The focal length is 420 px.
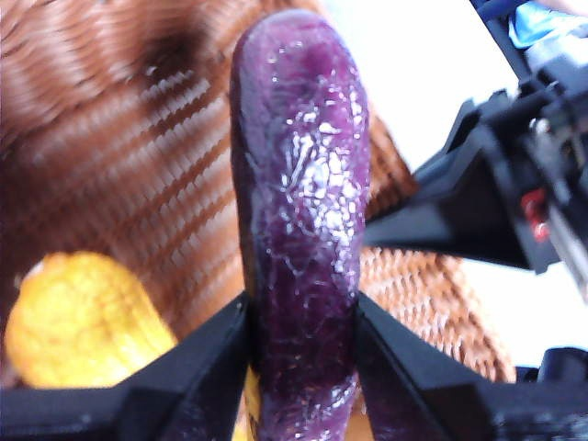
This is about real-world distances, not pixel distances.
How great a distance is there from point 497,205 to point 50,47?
202 millimetres

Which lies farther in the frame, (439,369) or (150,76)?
(150,76)

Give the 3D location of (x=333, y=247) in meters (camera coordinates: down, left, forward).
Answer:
(0.006, -0.008, 0.101)

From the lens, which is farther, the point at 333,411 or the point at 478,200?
the point at 478,200

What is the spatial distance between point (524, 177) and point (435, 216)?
0.132ft

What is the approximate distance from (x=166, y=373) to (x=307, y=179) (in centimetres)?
4.9

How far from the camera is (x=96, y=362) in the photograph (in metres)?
0.163

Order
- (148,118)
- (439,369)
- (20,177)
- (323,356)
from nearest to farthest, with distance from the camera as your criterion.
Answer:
(439,369), (323,356), (20,177), (148,118)

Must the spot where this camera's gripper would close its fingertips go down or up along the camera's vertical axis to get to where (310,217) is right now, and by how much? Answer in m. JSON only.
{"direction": "up", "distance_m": 0.028}

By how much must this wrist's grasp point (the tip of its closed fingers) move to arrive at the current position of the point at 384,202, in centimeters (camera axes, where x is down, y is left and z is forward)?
(-3.6, -4.3, 8.2)

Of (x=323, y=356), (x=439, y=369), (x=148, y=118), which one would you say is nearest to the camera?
(x=439, y=369)

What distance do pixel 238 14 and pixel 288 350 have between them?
16.9 cm

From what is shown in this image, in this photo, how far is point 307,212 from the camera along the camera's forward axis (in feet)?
0.318

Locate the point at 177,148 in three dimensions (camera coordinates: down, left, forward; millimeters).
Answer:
(-37, 63, 213)

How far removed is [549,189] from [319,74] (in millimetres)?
120

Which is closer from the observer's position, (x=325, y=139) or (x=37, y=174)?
(x=325, y=139)

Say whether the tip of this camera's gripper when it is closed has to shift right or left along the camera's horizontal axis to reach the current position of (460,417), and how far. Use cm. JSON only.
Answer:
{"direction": "right", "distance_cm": 2.1}

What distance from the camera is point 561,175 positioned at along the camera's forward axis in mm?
162

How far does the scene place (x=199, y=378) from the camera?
0.256 ft

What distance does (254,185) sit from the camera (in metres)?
0.097

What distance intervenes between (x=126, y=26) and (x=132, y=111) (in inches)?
1.52

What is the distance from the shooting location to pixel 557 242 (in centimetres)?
16.6

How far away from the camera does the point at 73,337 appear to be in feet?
0.531

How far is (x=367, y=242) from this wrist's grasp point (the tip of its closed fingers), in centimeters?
9.6

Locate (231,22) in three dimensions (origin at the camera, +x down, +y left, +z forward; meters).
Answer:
(-0.098, 0.035, 0.207)

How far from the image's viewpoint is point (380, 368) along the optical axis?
0.084 metres

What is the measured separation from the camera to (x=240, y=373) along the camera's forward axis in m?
0.093
